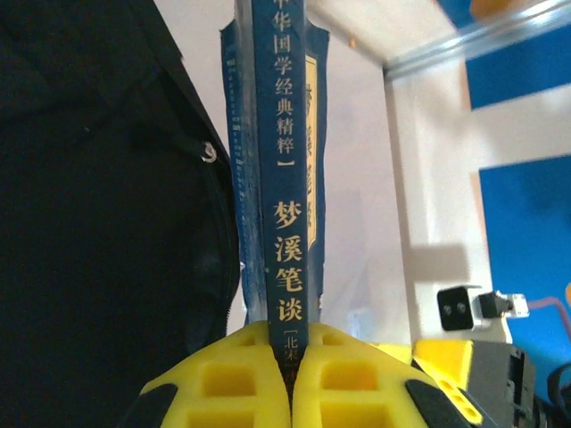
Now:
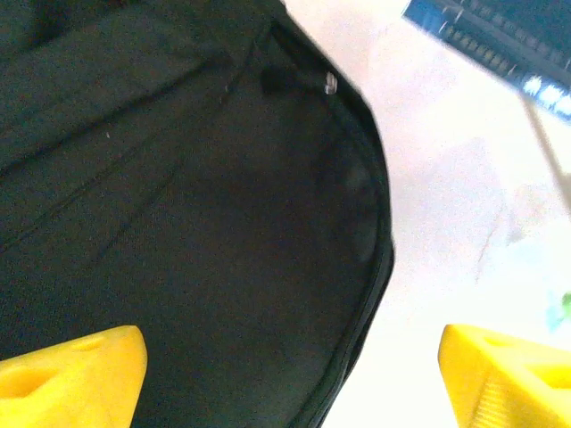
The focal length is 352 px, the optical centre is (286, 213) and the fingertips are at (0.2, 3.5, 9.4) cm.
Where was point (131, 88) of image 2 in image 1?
out of view
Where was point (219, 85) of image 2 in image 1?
[76, 126]
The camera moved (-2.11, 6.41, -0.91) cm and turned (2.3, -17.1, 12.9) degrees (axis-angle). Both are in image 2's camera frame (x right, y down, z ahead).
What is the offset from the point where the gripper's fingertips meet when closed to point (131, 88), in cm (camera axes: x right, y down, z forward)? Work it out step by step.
Match in image 1: out of view, so can't triangulate
Estimated depth ≈ 18.3 cm
Right of the camera = (x - centre x) · depth / focal length = (131 - 286) · 18.3 / 352 = -8.1 cm
Down from the camera = (y - centre y) · depth / focal length = (88 - 213) · 18.3 / 352 = -6.5 cm
Offset = (right, down, depth) - fingertips = (-8.1, -6.5, 18.3) - (0.2, 3.5, 9.4) = (-8.3, -10.0, 8.9) cm
Is that point where the fingertips would close? no
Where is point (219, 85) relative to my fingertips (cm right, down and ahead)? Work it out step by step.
Match in image 1: (76, 126)
Lens distortion: small
Without the rotation = (76, 126) rotated by (-2.3, 17.1, -12.9) degrees = (190, 182)
Parallax in y = 182 - 85 = 97 px
Pixels from centre = 182 - 213 = -31 px
Depth = (focal length · move down - pixels from centre · move ahead) / parallax = (352 · 6.41 - (-31) · (-0.91)) / 97 = (2256.32 - 28.21) / 97 = 2228.11 / 97 = 23.0 cm
Right of the camera = (x - centre x) · depth / focal length = (219 - 286) · 23.0 / 352 = -4.4 cm
Down from the camera = (y - centre y) · depth / focal length = (85 - 213) · 23.0 / 352 = -8.4 cm
Offset = (right, down, depth) - fingertips = (-4.4, -8.4, 23.0) - (0.2, 3.5, 9.4) = (-4.6, -11.9, 13.6) cm
Is that point where the fingertips would close? no
